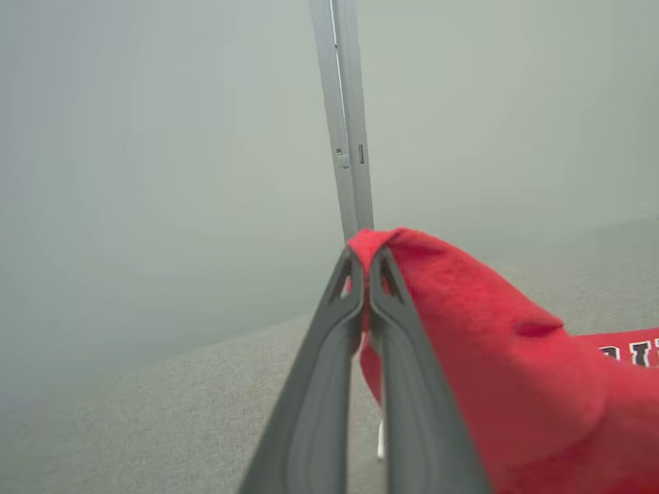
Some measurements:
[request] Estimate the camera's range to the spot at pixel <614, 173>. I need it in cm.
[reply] 78.6 centimetres.
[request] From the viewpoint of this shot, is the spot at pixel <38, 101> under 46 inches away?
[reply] Yes.
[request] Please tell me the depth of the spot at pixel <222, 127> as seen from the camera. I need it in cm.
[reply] 54.9 centimetres.
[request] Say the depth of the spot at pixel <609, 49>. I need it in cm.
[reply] 64.8 centimetres.
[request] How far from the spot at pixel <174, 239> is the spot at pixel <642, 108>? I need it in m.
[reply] 1.093 metres.
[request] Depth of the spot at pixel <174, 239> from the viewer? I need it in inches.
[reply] 23.5 inches.
